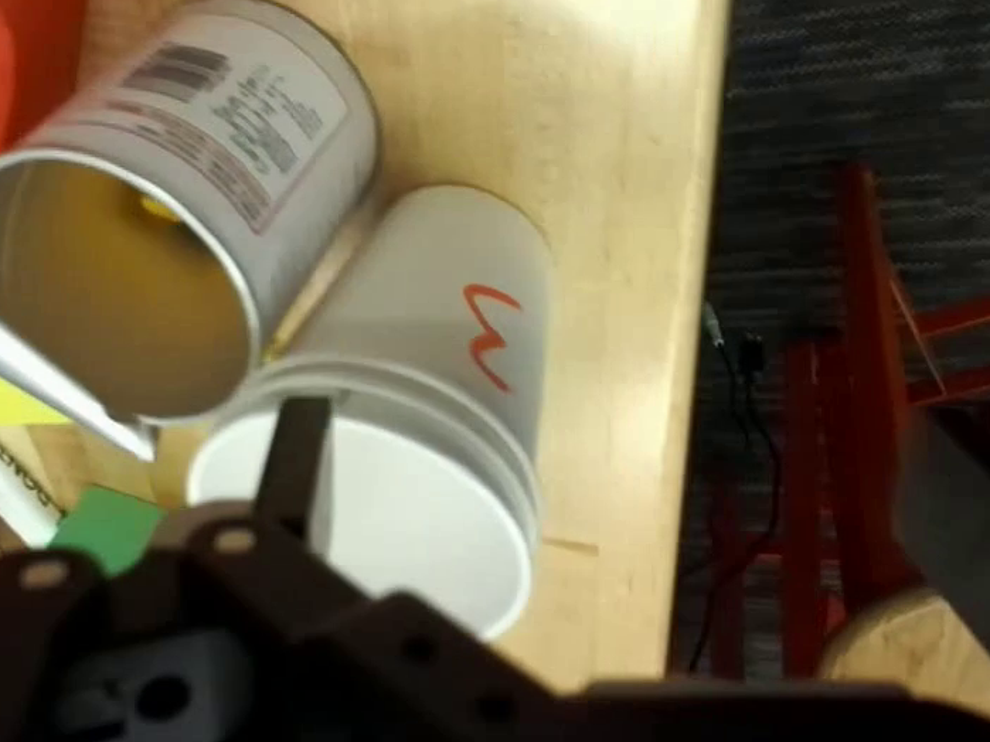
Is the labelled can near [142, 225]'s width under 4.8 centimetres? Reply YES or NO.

NO.

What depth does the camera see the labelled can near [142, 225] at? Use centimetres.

28.8 centimetres.

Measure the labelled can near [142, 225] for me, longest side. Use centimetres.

10.9 centimetres.

